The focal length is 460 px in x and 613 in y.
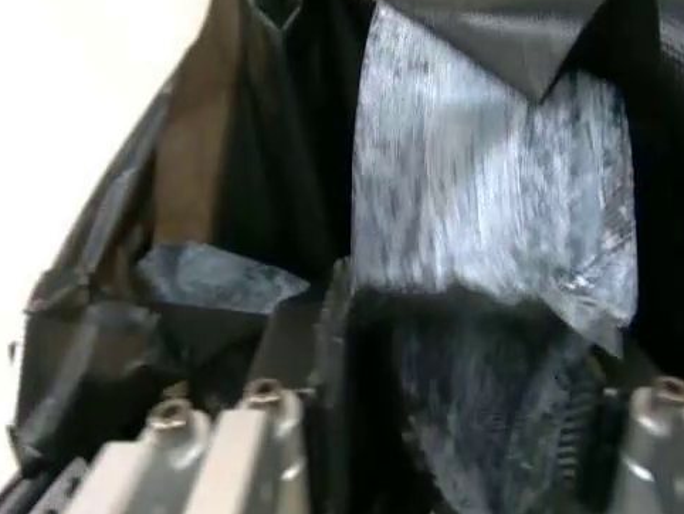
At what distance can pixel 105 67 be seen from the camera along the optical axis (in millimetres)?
285

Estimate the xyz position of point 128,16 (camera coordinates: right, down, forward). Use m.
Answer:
(-0.118, -0.100, 0.270)

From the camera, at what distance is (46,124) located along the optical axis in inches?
12.26

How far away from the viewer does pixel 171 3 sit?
0.851ft

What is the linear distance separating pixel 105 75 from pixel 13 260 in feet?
0.509

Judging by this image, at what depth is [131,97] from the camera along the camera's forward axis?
28.6 centimetres

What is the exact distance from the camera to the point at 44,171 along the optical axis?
1.066ft

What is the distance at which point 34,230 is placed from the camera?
1.134 ft

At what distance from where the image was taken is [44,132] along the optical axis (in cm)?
31.4

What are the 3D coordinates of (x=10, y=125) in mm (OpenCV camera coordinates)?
(-217, -64, 321)

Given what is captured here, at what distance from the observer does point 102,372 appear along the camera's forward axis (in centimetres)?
16.8

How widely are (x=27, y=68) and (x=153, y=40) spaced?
0.313 ft

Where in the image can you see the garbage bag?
[484, 219]
